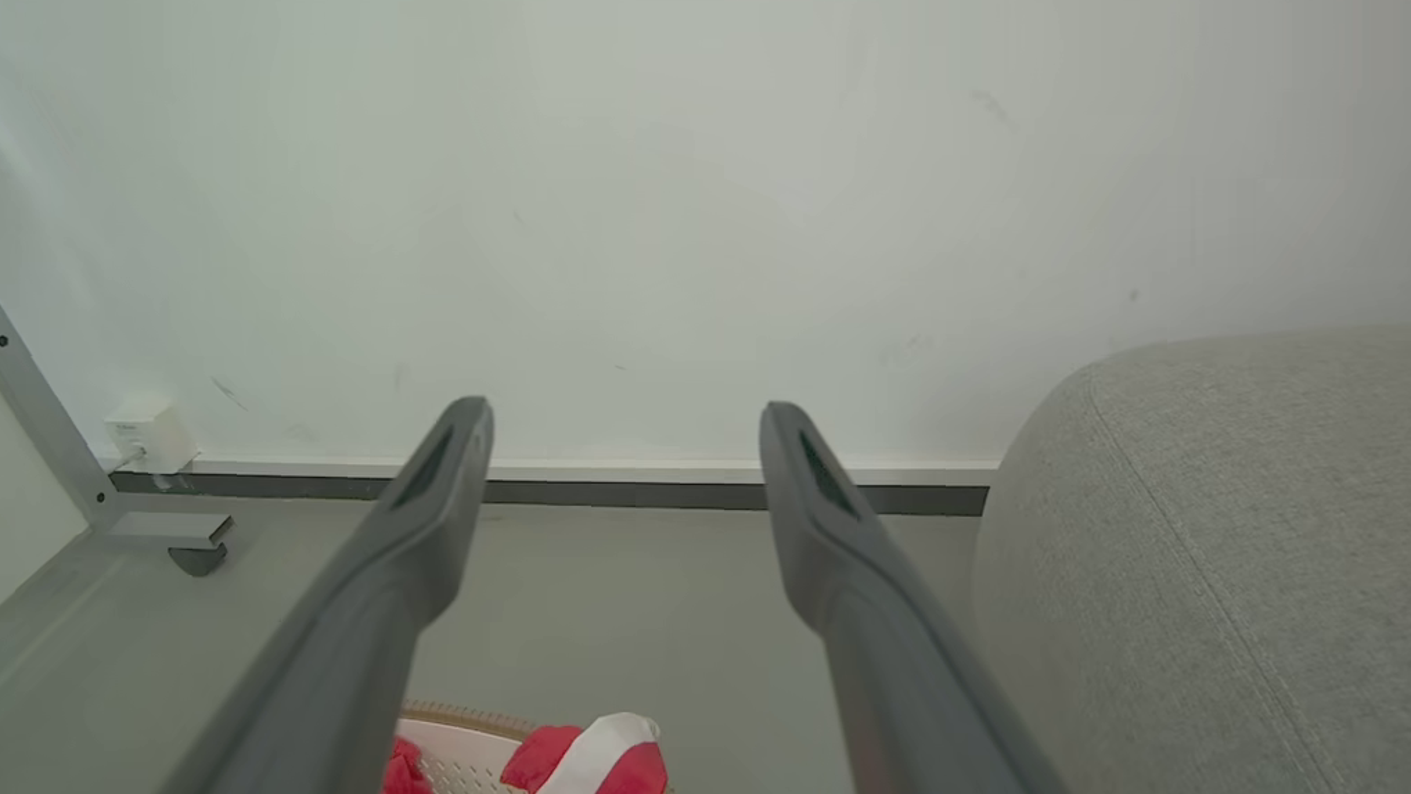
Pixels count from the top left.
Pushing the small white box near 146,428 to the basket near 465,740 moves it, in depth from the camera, closer
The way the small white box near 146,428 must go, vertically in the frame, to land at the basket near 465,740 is down.
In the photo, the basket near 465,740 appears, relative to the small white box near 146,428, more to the right.
